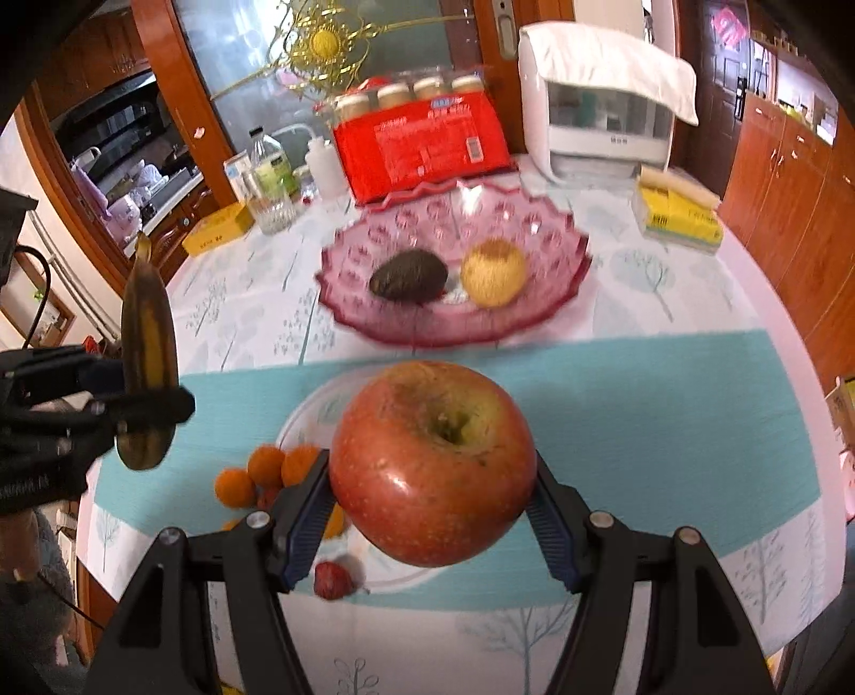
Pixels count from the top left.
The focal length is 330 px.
<question>Sweeping a vertical line from the image's left edge toward its right, would it reach the red berry before the yellow pack?</question>
<answer>yes</answer>
<question>If an opening were sized for the yellow round fruit @ 493,271 but the red berry needed to pass through, would it be too narrow or too wide?</question>
<answer>too wide</answer>
<question>To set a block down between the jar and the yellow pack in the image, which side of the jar should it go on, left or right?</question>
<answer>right</answer>
<question>After a quarter turn counterclockwise, is the red apple below or above the jar?</question>
<answer>above</answer>
